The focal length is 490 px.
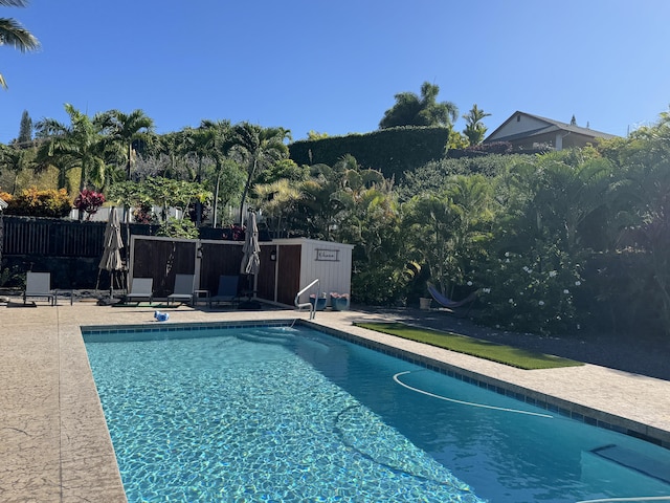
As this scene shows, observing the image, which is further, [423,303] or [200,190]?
[200,190]

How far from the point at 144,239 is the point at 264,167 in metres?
15.0

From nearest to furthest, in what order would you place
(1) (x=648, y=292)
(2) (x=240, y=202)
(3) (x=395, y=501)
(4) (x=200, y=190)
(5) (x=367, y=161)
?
1. (3) (x=395, y=501)
2. (1) (x=648, y=292)
3. (4) (x=200, y=190)
4. (2) (x=240, y=202)
5. (5) (x=367, y=161)

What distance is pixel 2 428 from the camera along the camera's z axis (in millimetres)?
4199

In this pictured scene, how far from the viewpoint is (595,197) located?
12.0 m

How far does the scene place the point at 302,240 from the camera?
14.4 m

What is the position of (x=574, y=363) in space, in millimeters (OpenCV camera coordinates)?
(3922, 1828, 8023)

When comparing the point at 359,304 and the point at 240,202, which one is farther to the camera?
the point at 240,202

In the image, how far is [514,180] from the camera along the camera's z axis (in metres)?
13.2

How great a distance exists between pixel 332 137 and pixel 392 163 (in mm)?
5503

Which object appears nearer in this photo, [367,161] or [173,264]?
[173,264]

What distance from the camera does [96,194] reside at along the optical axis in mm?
18500

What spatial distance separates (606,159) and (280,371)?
9.44 m

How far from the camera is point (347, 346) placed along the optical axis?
32.0 ft

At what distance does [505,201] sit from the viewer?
15711 millimetres

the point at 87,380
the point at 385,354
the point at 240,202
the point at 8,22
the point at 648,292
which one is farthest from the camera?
the point at 240,202

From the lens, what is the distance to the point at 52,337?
8297 millimetres

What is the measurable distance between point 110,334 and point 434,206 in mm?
9774

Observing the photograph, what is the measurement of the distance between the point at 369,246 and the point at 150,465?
13.2 metres

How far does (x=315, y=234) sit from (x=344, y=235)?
2.27 metres

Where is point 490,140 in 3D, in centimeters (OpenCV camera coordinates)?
(1665, -1183, 5241)

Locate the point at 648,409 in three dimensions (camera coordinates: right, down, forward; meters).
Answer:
(3.55, 1.78, 5.54)

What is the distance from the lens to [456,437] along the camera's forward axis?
5578 mm
